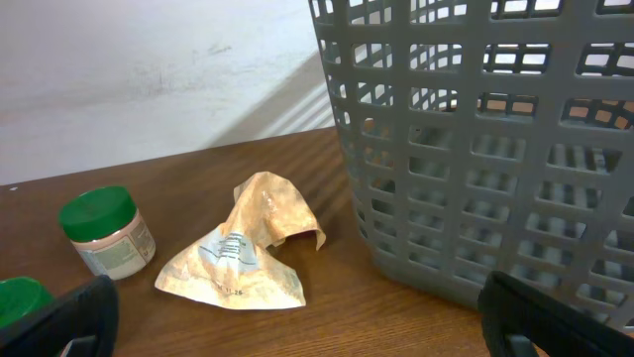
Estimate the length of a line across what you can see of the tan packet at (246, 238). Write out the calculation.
Actual span ≈ 13.6 cm
Opposite edges: (225, 307), (267, 172)
Span in pixels = √((267 − 225)² + (307 − 172)²) = 141 px
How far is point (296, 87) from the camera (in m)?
0.59
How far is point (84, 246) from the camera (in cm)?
31.4
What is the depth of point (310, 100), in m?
0.60
